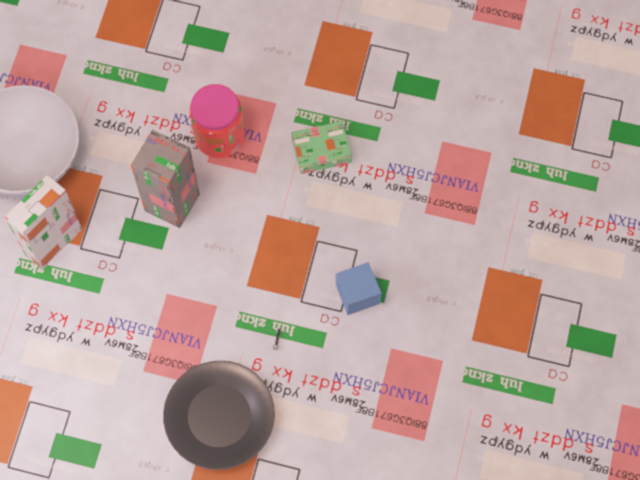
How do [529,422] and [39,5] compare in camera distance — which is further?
[39,5]

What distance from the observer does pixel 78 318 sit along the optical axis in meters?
2.422

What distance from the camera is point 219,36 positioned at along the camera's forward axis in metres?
2.604

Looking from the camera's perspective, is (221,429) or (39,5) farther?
(39,5)

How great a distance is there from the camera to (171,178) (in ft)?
7.535

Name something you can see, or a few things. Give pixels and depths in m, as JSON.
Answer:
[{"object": "plate", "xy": [218, 415], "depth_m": 2.361}, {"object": "cube", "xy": [358, 288], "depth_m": 2.379}]

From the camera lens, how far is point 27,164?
251.4 cm

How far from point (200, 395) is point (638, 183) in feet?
2.677

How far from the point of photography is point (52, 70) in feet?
8.468

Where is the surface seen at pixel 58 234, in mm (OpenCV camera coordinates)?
(-424, -9, 2409)

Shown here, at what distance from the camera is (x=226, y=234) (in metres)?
2.473

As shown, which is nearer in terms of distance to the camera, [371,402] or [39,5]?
[371,402]

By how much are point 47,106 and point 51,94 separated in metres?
0.035

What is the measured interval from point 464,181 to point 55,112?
2.307 feet

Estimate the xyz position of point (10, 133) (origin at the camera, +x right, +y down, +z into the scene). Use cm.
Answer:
(-52.8, -18.2, 253.3)

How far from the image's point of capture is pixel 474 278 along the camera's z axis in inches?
96.26

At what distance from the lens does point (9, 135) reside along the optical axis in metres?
2.532

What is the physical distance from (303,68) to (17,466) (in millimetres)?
830
